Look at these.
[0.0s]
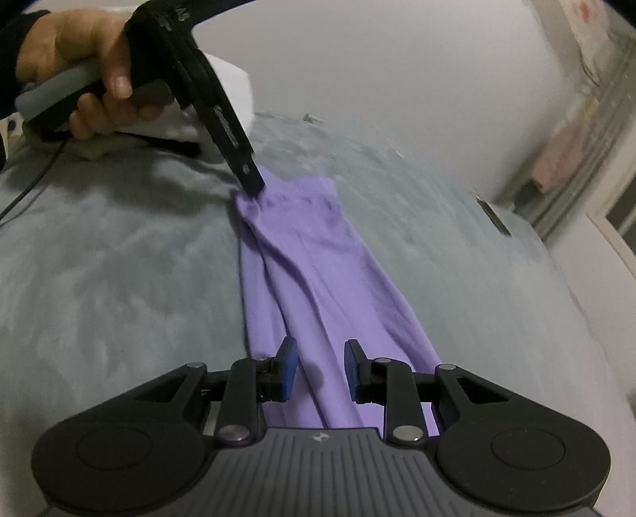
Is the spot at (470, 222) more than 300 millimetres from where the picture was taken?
Yes
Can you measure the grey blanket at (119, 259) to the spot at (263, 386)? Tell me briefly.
Around 140 millimetres, point to point.
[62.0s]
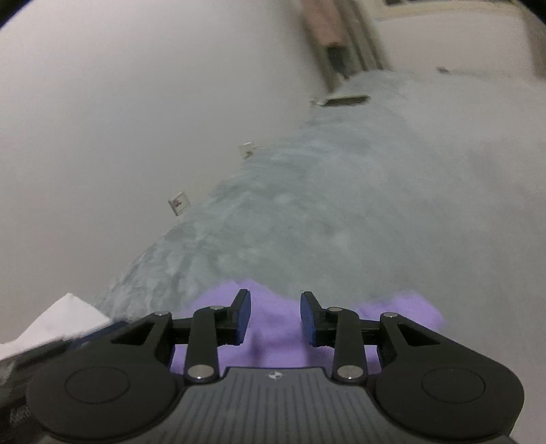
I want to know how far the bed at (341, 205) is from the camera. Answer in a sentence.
I'd say 321 millimetres.
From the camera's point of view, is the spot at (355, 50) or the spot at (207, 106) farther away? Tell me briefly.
Probably the spot at (355, 50).
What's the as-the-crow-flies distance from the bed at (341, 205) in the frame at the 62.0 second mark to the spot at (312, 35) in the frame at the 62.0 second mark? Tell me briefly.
Approximately 2450 millimetres.
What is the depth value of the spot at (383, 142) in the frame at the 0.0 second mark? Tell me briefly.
1402 millimetres.
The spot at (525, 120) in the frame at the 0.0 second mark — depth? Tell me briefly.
1536 millimetres from the camera.
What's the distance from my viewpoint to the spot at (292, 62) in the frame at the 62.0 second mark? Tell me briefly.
1681 millimetres, roughly.
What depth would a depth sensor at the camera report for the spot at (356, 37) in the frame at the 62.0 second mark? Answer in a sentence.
The camera is 1573 millimetres from the spot at (356, 37) in the frame at the 62.0 second mark.
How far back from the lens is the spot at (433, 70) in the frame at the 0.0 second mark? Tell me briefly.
Estimated at 1119 millimetres.
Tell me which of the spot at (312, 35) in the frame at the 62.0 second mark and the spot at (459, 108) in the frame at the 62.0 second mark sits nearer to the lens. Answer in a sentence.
The spot at (459, 108) in the frame at the 62.0 second mark is closer.
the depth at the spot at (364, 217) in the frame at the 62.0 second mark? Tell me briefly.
Around 287 millimetres.
